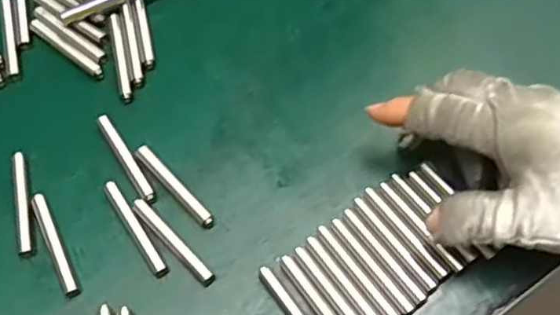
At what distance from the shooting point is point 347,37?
373 millimetres

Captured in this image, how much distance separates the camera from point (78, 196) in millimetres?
336

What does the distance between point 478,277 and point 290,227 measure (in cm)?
9.6

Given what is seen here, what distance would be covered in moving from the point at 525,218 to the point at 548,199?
0.01 metres

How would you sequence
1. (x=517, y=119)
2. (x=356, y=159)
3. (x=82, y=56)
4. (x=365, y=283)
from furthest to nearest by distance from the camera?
(x=82, y=56) → (x=356, y=159) → (x=365, y=283) → (x=517, y=119)

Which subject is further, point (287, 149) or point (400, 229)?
point (287, 149)

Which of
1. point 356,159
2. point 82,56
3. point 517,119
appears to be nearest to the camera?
point 517,119

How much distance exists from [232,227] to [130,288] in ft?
0.19

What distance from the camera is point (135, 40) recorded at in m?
0.38

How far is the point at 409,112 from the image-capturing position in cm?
29.1

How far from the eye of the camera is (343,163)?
33.3 centimetres

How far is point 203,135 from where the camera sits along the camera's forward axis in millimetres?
347

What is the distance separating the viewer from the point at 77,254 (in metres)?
0.33

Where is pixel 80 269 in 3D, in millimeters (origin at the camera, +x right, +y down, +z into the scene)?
(-101, 57, 321)

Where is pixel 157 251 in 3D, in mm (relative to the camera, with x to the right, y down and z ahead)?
(-62, 48, 318)

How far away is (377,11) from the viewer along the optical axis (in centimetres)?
37.9

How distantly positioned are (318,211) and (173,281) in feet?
0.27

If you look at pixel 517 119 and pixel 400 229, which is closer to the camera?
pixel 517 119

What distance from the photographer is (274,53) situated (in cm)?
36.8

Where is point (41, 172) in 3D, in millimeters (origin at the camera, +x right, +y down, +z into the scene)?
(-129, 8, 344)

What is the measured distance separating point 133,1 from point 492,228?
25.0 centimetres

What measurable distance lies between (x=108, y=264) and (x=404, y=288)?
0.487 feet

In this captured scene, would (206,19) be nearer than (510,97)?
No
